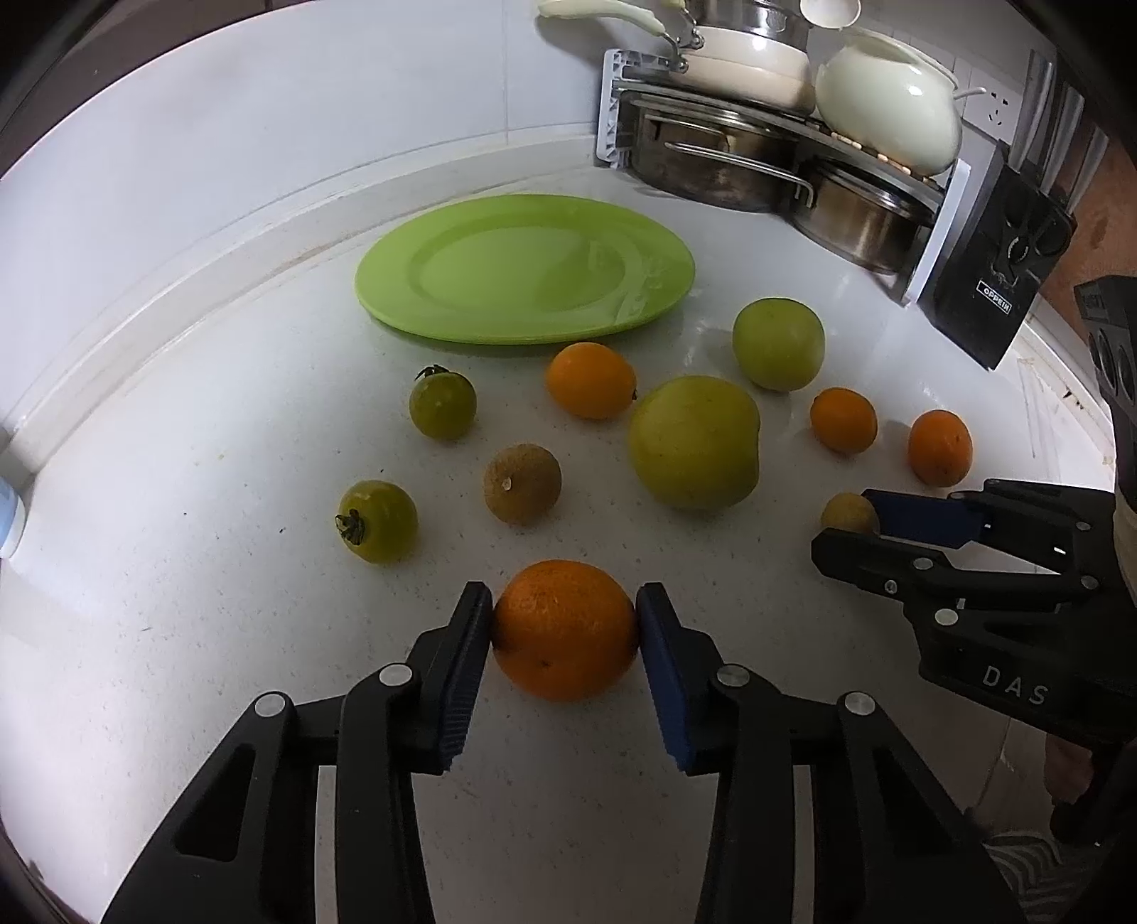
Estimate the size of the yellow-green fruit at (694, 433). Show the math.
Real span: about 4.6 cm
Edges: (693, 509), (695, 376)
Apparent span = sqrt((695 - 693)^2 + (509 - 376)^2) = 133 px
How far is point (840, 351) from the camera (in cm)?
23.7
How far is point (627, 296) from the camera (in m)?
0.231
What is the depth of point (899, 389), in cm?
22.1
